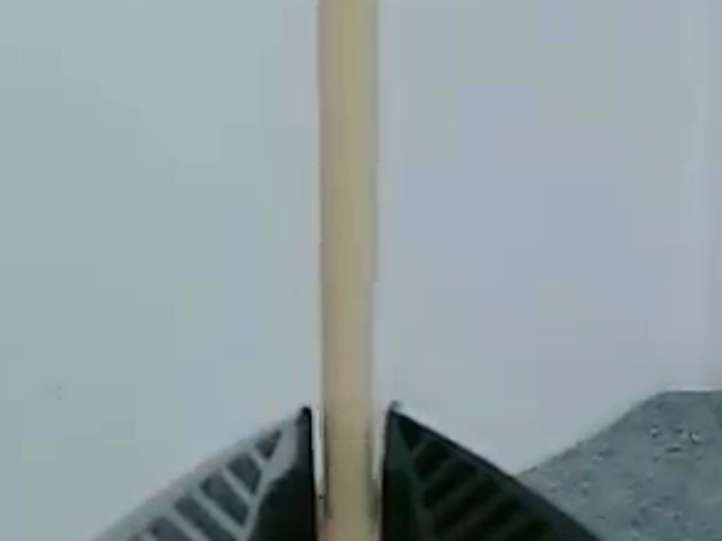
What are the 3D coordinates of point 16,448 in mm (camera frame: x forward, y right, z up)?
(427, -129, -66)

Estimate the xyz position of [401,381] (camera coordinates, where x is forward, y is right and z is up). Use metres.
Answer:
(0.531, 0.019, -0.053)

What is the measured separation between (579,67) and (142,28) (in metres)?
0.234

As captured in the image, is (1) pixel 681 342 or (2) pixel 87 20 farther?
(1) pixel 681 342

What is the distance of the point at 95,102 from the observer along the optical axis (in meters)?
0.414

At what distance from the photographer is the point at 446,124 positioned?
51.3 centimetres

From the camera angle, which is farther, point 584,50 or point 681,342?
point 681,342

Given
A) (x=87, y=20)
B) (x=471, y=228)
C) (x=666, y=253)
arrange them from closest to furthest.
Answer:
(x=87, y=20), (x=471, y=228), (x=666, y=253)

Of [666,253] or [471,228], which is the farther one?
[666,253]

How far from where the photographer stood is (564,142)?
1.835 ft

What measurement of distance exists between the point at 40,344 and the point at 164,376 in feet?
0.176

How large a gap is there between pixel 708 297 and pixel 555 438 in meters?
0.132

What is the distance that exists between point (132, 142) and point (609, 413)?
329 mm

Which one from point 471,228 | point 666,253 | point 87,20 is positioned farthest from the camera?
point 666,253

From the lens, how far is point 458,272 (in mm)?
537

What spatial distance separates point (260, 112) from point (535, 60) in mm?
154

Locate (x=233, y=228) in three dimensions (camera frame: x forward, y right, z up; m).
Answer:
(0.458, -0.052, 0.017)

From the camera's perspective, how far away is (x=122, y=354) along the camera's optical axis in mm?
443

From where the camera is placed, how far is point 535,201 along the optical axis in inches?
21.88

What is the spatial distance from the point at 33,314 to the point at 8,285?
0.049 ft

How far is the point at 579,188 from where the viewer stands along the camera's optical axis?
0.572 m

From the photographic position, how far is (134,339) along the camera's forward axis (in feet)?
1.459

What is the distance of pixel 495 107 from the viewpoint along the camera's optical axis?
52.7cm
